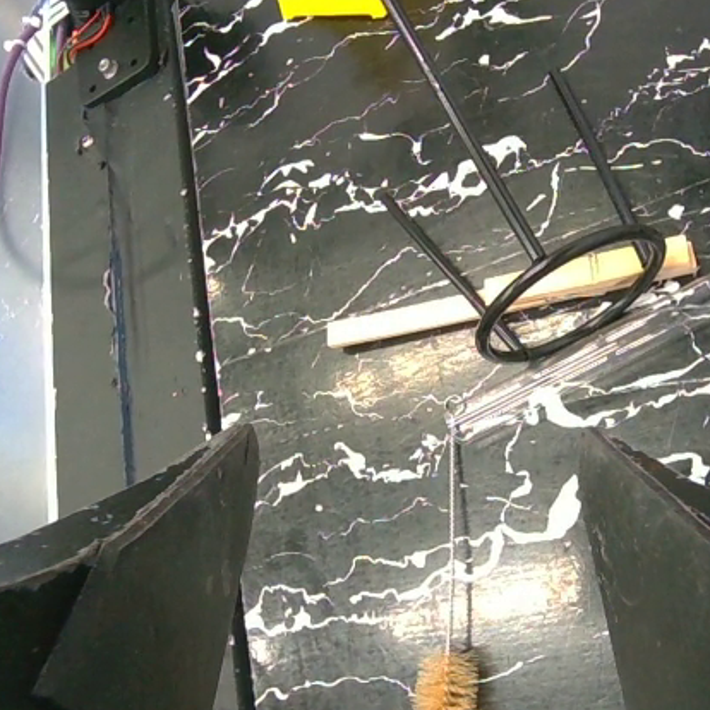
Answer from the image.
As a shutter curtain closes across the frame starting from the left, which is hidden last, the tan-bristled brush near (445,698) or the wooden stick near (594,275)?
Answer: the wooden stick
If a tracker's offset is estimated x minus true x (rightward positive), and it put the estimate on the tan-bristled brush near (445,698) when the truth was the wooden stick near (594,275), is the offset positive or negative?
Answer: negative
